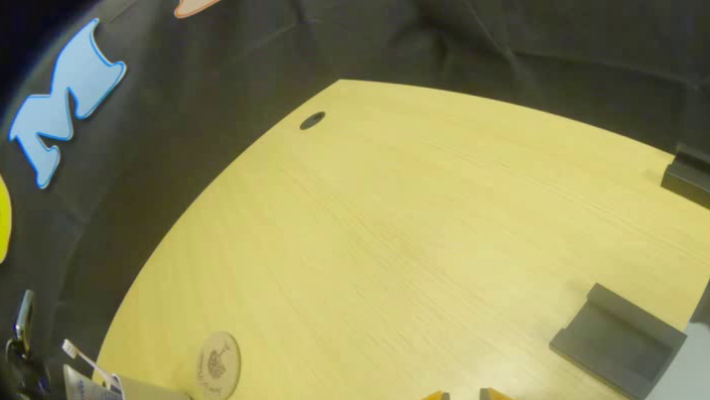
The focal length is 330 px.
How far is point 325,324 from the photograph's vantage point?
0.856 ft

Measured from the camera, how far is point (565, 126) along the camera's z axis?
26.7 centimetres

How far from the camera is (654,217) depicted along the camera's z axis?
159mm

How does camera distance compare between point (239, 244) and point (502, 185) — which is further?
point (239, 244)

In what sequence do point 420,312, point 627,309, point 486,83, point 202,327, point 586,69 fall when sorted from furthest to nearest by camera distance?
point 486,83
point 586,69
point 202,327
point 420,312
point 627,309

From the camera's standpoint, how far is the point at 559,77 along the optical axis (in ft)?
1.484

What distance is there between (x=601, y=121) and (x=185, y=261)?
2.367ft

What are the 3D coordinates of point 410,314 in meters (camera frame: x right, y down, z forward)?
(0.039, 0.095, 0.228)

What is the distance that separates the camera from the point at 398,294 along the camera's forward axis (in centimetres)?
24.6

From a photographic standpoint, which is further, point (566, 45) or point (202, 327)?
point (566, 45)

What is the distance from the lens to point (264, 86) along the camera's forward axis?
662 mm

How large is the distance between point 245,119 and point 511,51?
0.536 metres

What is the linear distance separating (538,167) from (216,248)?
1.388 ft

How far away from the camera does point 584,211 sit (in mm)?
196

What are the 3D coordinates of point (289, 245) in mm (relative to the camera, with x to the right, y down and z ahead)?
(-73, 52, 362)

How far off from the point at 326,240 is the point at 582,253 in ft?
0.777

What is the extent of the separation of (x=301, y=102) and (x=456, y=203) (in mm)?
561

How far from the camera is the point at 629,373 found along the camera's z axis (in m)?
0.090

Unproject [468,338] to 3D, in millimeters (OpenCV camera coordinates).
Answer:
(72, 101, 189)

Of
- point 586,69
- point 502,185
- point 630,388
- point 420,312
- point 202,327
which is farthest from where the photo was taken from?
point 586,69

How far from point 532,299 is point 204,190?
65.4 cm

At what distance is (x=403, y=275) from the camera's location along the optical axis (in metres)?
0.257

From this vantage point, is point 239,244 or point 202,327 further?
point 239,244
